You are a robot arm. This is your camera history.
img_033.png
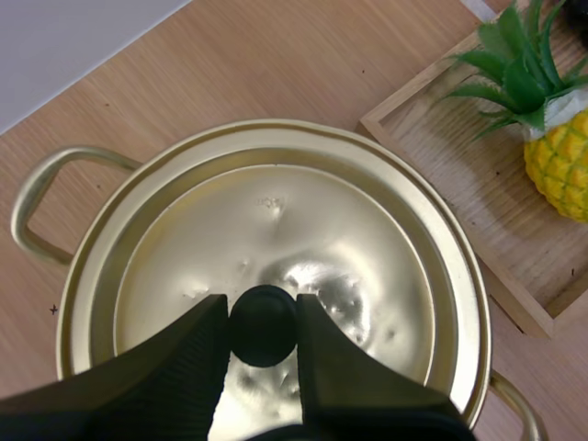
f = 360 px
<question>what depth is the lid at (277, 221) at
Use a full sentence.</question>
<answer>From the look of it, the lid at (277, 221) is 15.2 cm from the camera.</answer>
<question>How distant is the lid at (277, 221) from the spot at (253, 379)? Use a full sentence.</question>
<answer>In the real scene, the spot at (253, 379) and the lid at (277, 221) are separated by 6.3 cm, point to point.</answer>
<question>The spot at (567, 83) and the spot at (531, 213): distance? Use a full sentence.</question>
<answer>The segment joining the spot at (567, 83) and the spot at (531, 213) has a length of 7.5 cm.</answer>
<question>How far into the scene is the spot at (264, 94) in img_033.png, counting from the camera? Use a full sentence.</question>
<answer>The distance between the camera and the spot at (264, 94) in img_033.png comes out to 23.7 cm.</answer>
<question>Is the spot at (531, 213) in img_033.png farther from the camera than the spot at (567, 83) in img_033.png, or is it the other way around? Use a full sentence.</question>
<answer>Comparing the spot at (567, 83) in img_033.png and the spot at (531, 213) in img_033.png, the more distant object is the spot at (531, 213) in img_033.png.</answer>
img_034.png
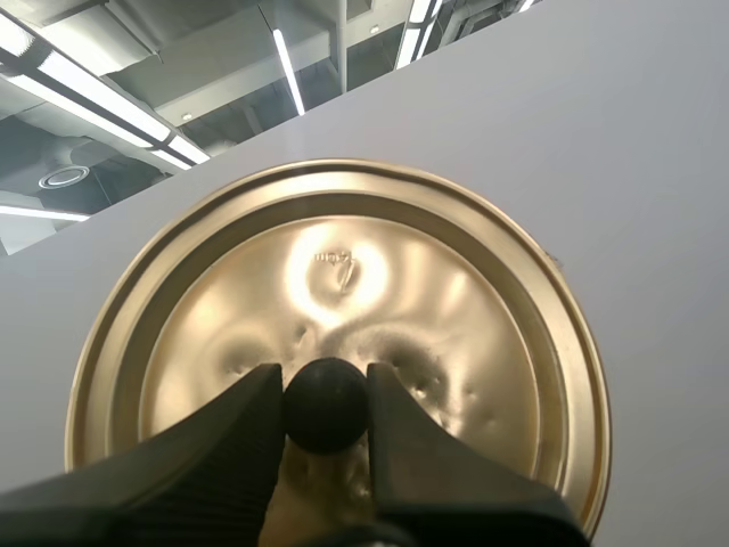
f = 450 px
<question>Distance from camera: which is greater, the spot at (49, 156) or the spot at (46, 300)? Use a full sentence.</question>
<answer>Depth comparison of the spot at (49, 156) and the spot at (46, 300): the farther is the spot at (49, 156).</answer>
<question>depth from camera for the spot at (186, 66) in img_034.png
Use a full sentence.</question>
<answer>Looking through the camera, the spot at (186, 66) in img_034.png is about 42.7 cm away.</answer>
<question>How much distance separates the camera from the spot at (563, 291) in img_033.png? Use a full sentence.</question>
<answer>Measured from the camera, the spot at (563, 291) in img_033.png is 20.6 cm away.</answer>
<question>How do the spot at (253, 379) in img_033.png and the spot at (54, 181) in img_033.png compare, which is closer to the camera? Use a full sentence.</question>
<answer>Weighing the spot at (253, 379) in img_033.png against the spot at (54, 181) in img_033.png for camera distance, the nearer is the spot at (253, 379) in img_033.png.</answer>
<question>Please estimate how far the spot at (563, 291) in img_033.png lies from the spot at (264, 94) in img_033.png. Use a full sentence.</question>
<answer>The direct distance between the spot at (563, 291) in img_033.png and the spot at (264, 94) in img_033.png works out to 22.0 cm.</answer>
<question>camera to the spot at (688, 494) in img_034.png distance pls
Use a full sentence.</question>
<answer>From the look of it, the spot at (688, 494) in img_034.png is 15.1 cm from the camera.</answer>
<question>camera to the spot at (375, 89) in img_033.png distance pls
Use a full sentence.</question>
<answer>The camera sees the spot at (375, 89) in img_033.png at a depth of 23.8 cm.</answer>
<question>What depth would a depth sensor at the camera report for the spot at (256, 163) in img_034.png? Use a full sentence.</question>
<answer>From the look of it, the spot at (256, 163) in img_034.png is 17.9 cm from the camera.</answer>
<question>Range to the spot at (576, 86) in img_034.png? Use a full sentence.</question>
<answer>Relative to the camera, the spot at (576, 86) in img_034.png sits at a depth of 19.1 cm.</answer>
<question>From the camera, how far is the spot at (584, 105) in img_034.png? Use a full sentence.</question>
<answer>The camera sees the spot at (584, 105) in img_034.png at a depth of 18.9 cm.</answer>
